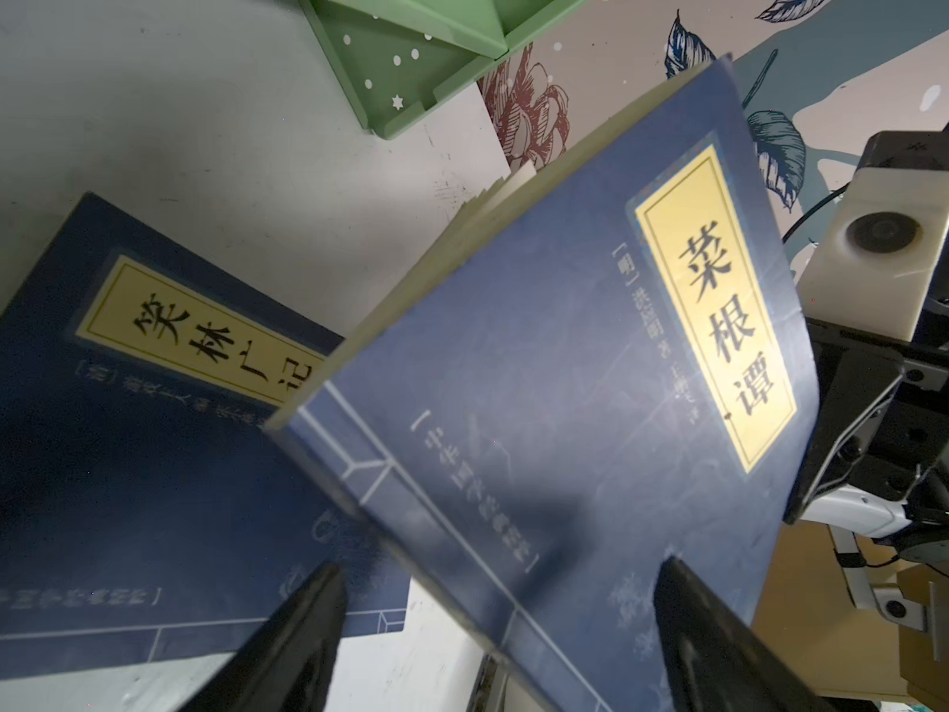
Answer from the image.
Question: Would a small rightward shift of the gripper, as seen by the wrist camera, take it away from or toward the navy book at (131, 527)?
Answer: away from

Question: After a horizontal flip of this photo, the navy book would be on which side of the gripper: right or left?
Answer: right

